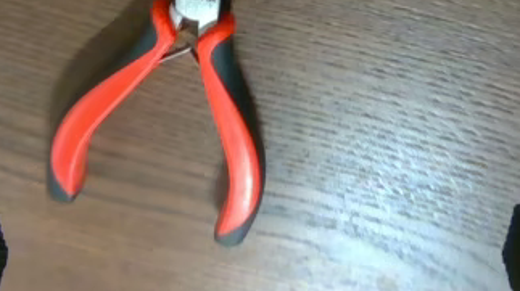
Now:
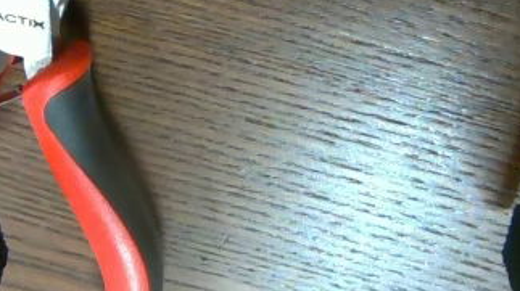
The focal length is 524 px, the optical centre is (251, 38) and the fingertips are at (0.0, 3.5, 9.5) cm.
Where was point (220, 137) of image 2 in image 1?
[308, 76]
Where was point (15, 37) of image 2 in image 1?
[196, 8]
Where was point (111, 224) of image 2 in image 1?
[241, 134]
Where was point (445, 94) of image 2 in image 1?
[450, 38]
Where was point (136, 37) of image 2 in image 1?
[259, 10]
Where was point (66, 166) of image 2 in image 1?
[217, 92]
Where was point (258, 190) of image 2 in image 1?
[331, 114]
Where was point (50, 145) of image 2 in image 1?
[210, 77]
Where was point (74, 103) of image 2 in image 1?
[225, 51]
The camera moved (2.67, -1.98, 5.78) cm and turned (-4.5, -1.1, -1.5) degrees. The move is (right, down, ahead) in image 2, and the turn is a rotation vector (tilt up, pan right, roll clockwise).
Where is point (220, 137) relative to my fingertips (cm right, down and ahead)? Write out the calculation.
Same point in image 1: (308, 76)
Lens distortion: small
With the camera's turn undone = (308, 76) rotated by (4.5, 1.1, 1.5) degrees = (318, 36)
Shift in y = 36 − 137 = -101 px
Pixels from centre = 36 − 38 = -2 px
Depth = (focal length × move down − pixels from centre × move ahead) / shift = (524 × (-1.98) − (-2) × 5.78) / (-101) = (-1037.52 − (-11.56)) / (-101) = -1025.96 / (-101) = 10.2 cm
Right of the camera = (x − centre x) × depth / focal length = (220 − 251) × 10.2 / 524 = -0.6 cm
Down from the camera = (y − centre y) × depth / focal length = (137 − 38) × 10.2 / 524 = 1.9 cm
From the fingertips = (right, down, depth) − fingertips = (-0.6, 1.9, 10.2) − (0.0, 3.5, 9.5) = (-0.6, -1.6, 0.7) cm
Between the fingers? maybe
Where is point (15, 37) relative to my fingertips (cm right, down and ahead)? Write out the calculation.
Same point in image 1: (196, 8)
Lens distortion: small
With the camera's turn undone = (196, 8) rotated by (4.5, 1.1, 1.5) degrees = (207, -35)
Shift in x = 207 − 15 = 192 px
Pixels from centre = 207 − 251 = -44 px
Depth = (focal length × move right − pixels from centre × move ahead) / shift = (524 × 2.67 − (-44) × 5.78) / 192 = (1399.08 − (-254.32)) / 192 = 1653.4 / 192 = 8.6 cm
Right of the camera = (x − centre x) × depth / focal length = (15 − 251) × 8.6 / 524 = -3.9 cm
Down from the camera = (y − centre y) × depth / focal length = (37 − 38) × 8.6 / 524 = 0.0 cm
From the fingertips = (right, down, depth) − fingertips = (-3.9, 0.0, 8.6) − (0.0, 3.5, 9.5) = (-3.9, -3.5, -0.9) cm
Between the fingers? no
